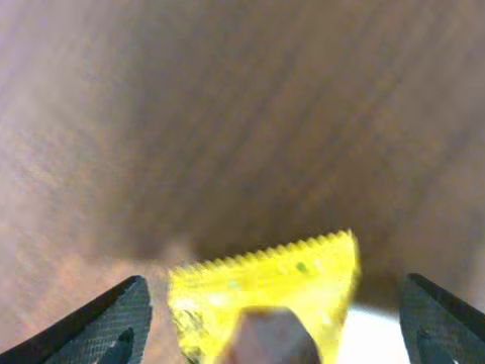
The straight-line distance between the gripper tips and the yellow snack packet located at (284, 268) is 0.011 m.
